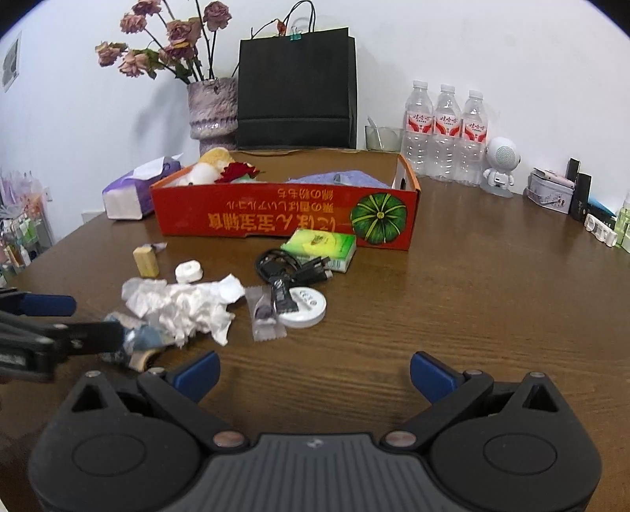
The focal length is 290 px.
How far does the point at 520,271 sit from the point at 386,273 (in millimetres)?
172

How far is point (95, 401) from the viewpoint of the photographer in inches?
2.60

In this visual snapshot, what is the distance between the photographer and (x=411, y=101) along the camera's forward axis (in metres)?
0.523

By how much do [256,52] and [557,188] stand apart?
0.736m

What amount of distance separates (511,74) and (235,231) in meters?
0.692

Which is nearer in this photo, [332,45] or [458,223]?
[458,223]

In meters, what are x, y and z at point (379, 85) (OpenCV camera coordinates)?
(0.146, -0.455, 0.547)

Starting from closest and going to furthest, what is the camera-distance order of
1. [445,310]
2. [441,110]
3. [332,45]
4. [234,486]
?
[234,486], [445,310], [332,45], [441,110]

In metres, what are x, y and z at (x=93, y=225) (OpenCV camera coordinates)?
(-0.433, -0.115, 0.439)

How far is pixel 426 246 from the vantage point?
0.325 m

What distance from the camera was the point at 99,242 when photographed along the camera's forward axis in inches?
14.53

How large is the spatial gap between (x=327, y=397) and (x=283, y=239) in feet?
0.698

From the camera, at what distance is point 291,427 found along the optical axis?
0.152 m

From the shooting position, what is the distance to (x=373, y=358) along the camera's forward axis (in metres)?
0.193

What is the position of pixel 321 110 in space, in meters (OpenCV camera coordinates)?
(0.011, -0.350, 0.516)

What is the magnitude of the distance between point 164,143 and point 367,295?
86.0 cm

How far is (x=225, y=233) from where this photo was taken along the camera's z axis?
1.125ft

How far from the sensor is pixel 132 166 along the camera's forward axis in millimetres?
833

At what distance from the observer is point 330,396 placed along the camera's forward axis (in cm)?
17.0

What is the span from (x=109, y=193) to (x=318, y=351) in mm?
464

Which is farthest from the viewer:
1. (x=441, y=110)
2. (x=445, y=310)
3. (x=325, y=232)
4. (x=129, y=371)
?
(x=441, y=110)

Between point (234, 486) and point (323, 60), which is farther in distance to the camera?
point (323, 60)
